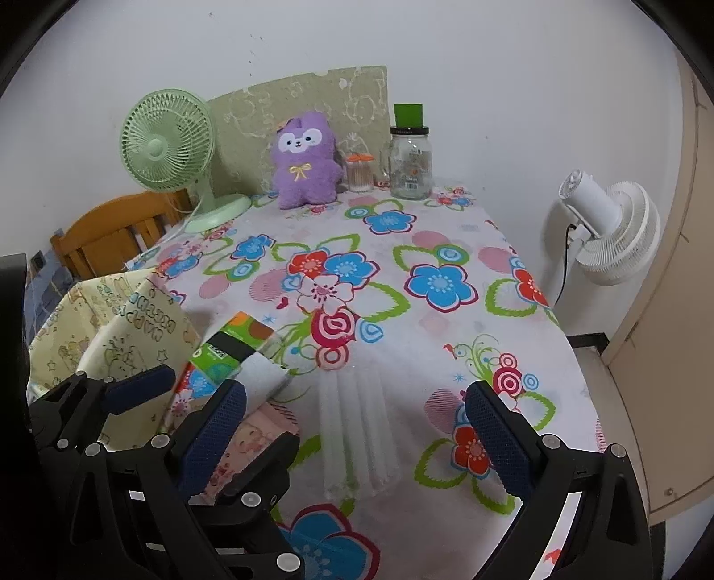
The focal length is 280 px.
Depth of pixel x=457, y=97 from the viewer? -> About 44.7 centimetres.
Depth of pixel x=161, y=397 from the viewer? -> About 19.2 centimetres.
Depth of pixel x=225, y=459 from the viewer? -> About 16.1 centimetres.
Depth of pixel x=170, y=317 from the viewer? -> About 21.4 centimetres.
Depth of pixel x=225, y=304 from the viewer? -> About 30.6 centimetres.
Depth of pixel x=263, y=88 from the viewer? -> About 45.3 centimetres.
